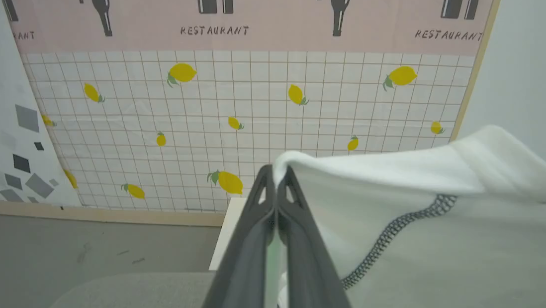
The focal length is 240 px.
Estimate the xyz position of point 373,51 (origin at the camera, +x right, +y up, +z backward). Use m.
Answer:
(0.261, 0.267, -0.640)

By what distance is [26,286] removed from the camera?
69.5 cm

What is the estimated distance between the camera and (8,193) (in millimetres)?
886

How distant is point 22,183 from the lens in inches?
33.82

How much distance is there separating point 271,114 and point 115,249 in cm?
72.1

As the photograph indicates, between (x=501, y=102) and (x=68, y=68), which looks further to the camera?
(x=501, y=102)

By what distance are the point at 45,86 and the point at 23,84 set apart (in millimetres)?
73

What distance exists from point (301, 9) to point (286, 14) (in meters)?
0.038

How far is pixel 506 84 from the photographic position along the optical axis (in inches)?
32.31

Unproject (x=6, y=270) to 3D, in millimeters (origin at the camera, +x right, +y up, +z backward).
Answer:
(-896, -393, -741)

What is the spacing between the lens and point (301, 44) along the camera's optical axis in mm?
633

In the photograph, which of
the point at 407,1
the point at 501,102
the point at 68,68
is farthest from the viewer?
the point at 501,102

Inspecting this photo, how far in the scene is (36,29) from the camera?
614 mm

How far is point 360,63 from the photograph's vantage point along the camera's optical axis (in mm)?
652

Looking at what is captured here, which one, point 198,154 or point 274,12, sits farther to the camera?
point 198,154

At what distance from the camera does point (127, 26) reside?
2.016 feet

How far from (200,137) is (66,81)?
416 millimetres
